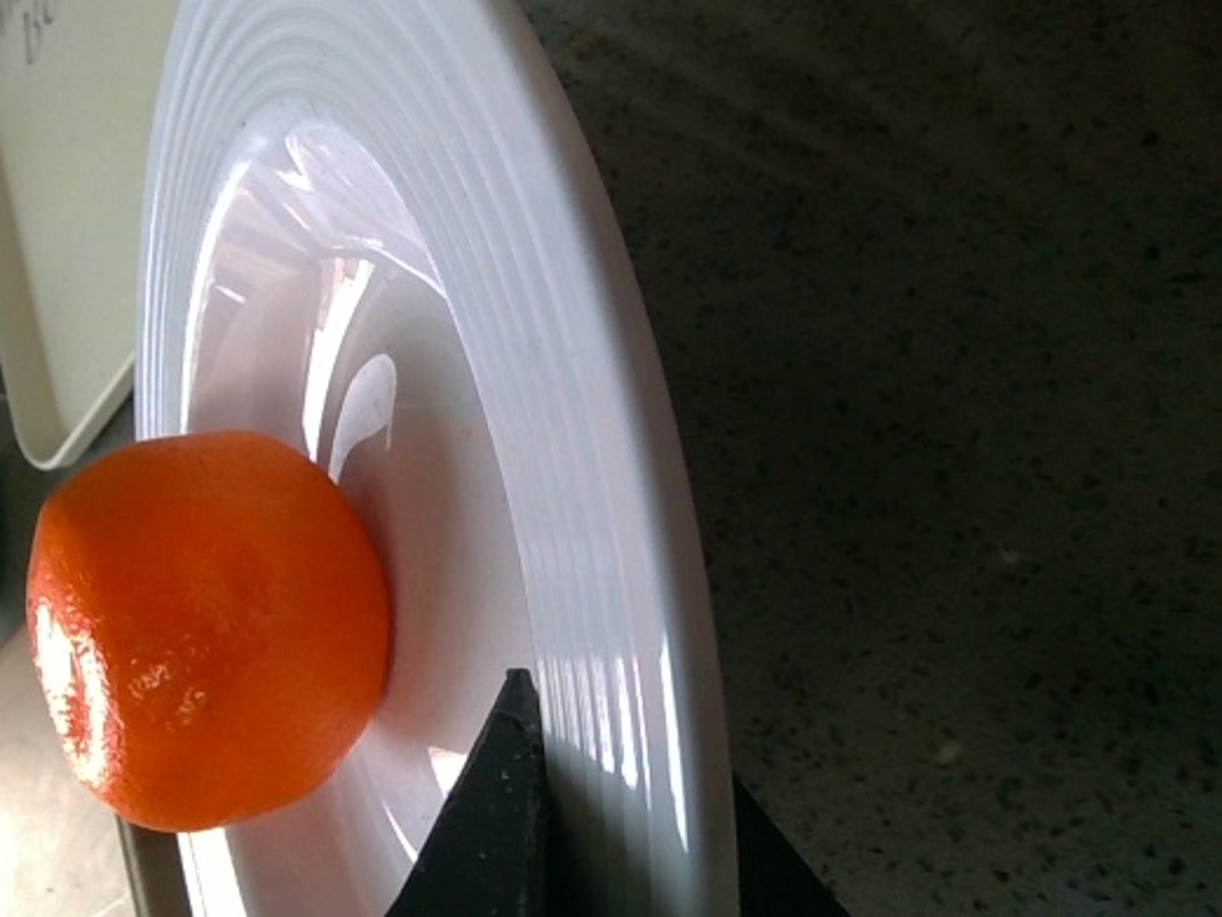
Not the length, the width: how wide is the orange seen at [212, 610]? Tell me briefly. -> Something like 5.9 cm.
Let me know the depth of the orange seen at [212, 610]. Tell me briefly. -> The depth is 14.6 cm.
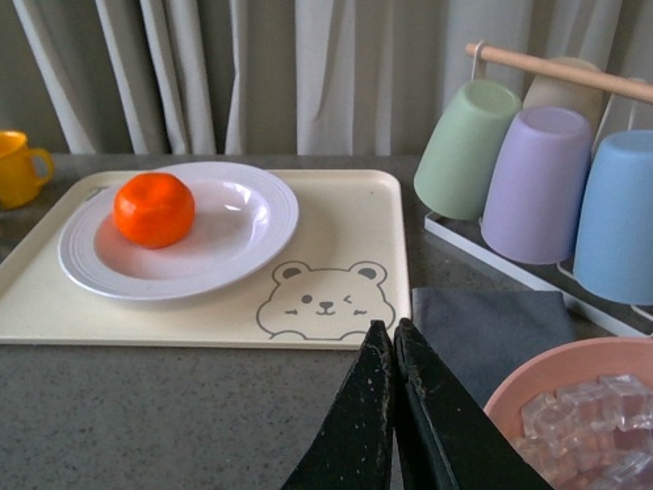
Let me know the depth of the orange seen at [155, 204]. Tell me briefly. -> The depth is 47.9 cm.
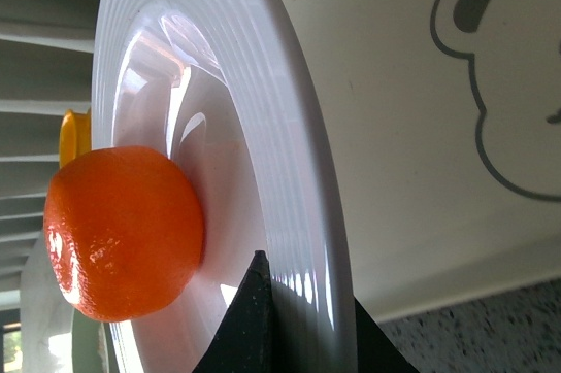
Let me know the depth of the orange seen at [125, 219]. Tell me briefly. -> The depth is 14.6 cm.
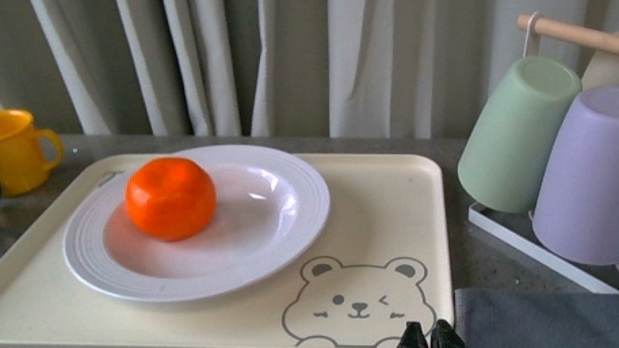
Let me know the depth of the orange seen at [169, 192]. Tell me briefly. -> The depth is 44.5 cm.
